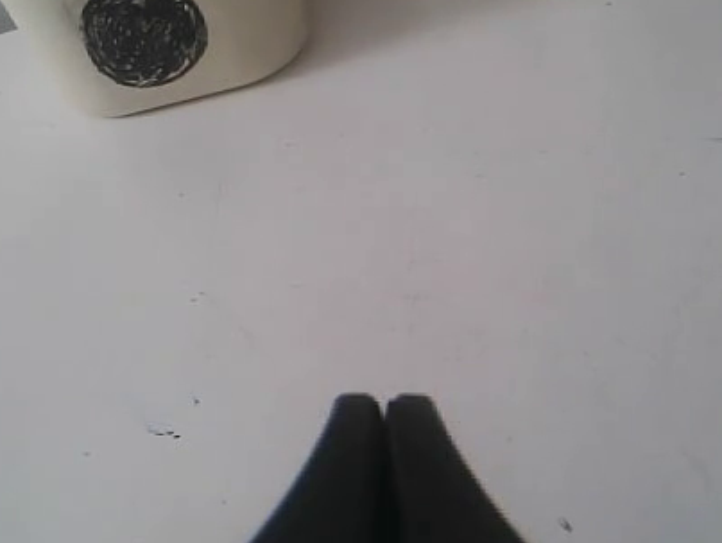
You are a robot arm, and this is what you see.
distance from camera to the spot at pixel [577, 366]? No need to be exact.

12 in.

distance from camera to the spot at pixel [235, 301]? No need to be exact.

14 in.

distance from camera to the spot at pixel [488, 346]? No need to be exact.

12 in.

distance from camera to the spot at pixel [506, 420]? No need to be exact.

11 in.

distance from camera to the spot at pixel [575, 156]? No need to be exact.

15 in.

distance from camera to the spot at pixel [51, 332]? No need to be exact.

15 in.

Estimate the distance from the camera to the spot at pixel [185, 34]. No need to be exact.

19 in.

